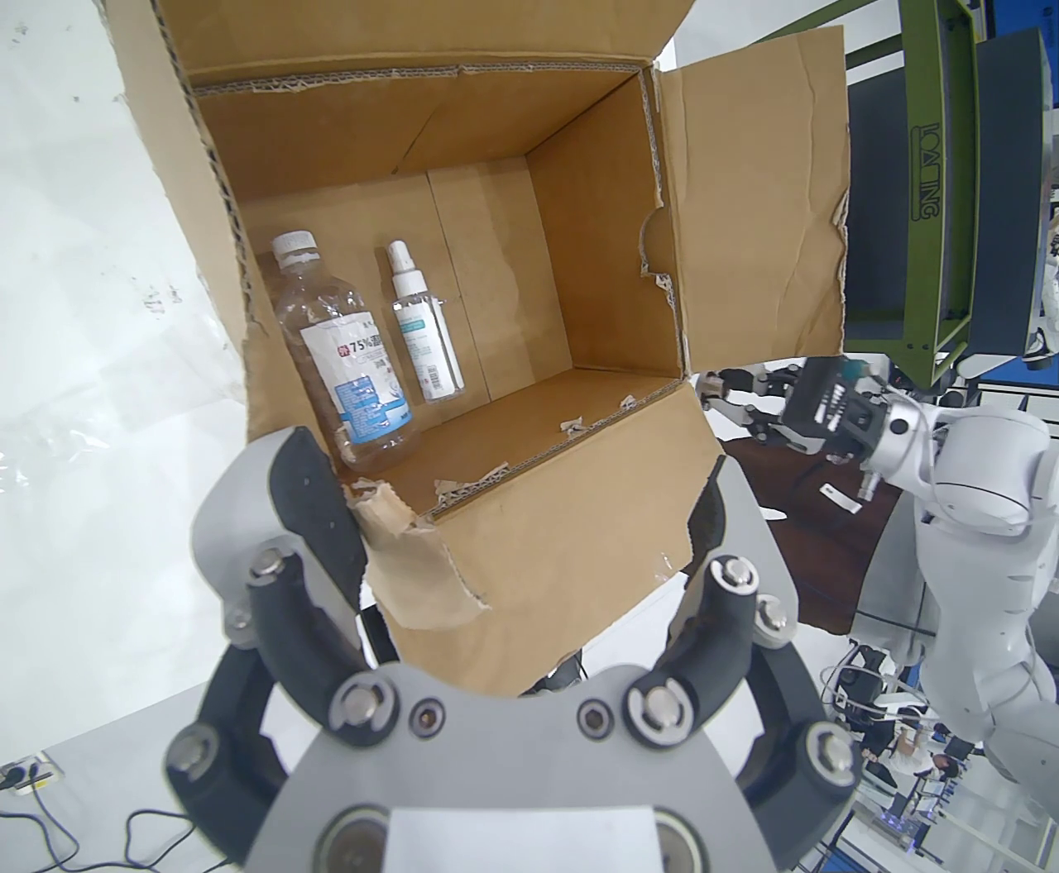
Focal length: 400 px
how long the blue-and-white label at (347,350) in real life I'd say 8.9 cm.
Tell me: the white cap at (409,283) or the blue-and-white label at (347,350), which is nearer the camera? Looks like the blue-and-white label.
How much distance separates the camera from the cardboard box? Its depth is about 33.8 cm.
